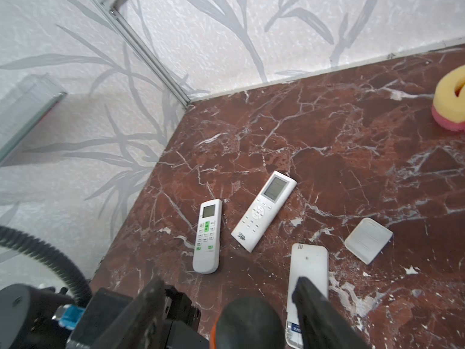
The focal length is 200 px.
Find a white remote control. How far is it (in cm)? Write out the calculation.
Location: (269, 201)
Opposite edges: (240, 243), (286, 175)
Size in the image = √((286 − 240)² + (243 − 175)²) = 82 px
Real size ≈ 15.3 cm
Distance from the camera = focal length × real size ÷ size in the image = 200 × 15.3 ÷ 82 = 37.3 cm
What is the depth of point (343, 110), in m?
0.433
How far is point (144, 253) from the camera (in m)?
0.543
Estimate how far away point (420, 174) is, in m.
0.305
